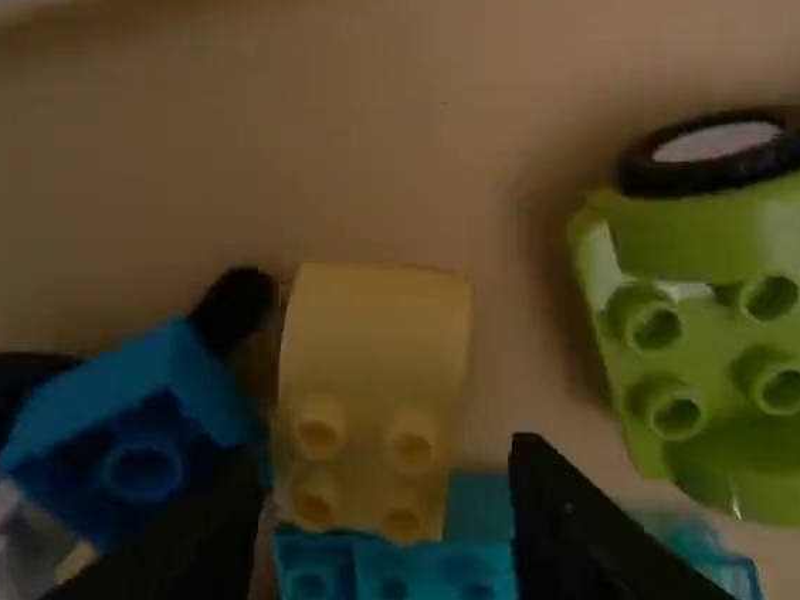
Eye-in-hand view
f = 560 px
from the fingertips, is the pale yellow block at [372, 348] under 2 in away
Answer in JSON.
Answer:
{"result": true}
